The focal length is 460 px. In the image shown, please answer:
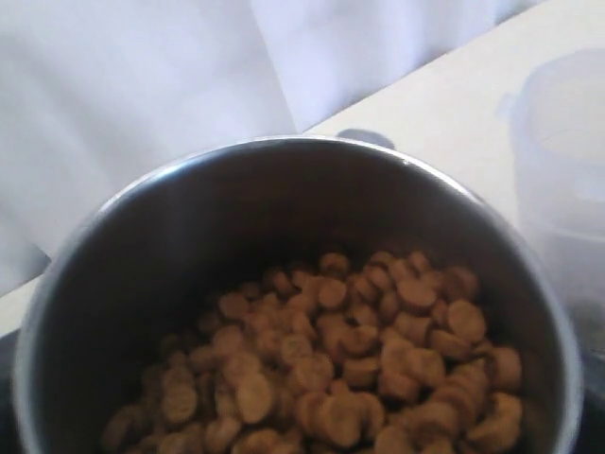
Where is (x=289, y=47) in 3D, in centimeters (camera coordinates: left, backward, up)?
(1.1, -45.4, 15.4)

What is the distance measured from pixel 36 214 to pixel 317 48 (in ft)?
1.016

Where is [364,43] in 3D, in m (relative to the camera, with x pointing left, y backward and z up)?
(-0.067, -0.490, 0.171)

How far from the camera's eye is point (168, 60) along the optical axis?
40.8 centimetres

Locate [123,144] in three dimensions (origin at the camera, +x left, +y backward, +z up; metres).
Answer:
(0.163, -0.430, 0.057)

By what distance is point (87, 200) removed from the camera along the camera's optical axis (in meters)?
0.446

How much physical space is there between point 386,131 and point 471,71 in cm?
12.6

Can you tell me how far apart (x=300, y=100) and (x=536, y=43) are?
10.60 inches

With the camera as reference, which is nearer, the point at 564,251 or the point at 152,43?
the point at 564,251

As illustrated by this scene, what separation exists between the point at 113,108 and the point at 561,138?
348 millimetres

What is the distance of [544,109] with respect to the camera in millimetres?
197

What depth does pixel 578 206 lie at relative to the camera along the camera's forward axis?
0.166 metres

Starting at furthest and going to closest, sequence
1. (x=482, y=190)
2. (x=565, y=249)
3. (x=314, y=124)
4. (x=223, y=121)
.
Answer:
1. (x=314, y=124)
2. (x=223, y=121)
3. (x=482, y=190)
4. (x=565, y=249)

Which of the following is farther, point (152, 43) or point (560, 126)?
point (152, 43)

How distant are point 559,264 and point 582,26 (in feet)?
1.438

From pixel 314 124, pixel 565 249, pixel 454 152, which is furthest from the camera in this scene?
pixel 314 124

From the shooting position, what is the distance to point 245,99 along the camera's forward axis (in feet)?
1.518

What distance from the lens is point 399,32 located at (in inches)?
19.77

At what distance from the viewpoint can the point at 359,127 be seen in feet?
1.648

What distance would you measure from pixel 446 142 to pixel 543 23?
0.227 m

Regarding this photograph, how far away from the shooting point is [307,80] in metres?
0.483

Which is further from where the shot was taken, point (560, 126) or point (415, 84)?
point (415, 84)

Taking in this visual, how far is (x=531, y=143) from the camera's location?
0.577 feet
